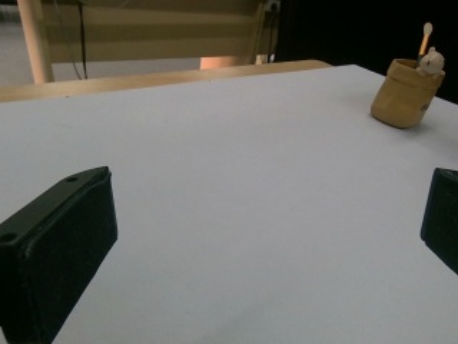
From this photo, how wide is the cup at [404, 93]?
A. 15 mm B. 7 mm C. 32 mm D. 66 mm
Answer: D
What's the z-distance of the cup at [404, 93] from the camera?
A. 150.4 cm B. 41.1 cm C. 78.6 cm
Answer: B
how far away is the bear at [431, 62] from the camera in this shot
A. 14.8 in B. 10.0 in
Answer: A
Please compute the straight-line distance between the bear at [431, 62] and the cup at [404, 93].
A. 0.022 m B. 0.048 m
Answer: B
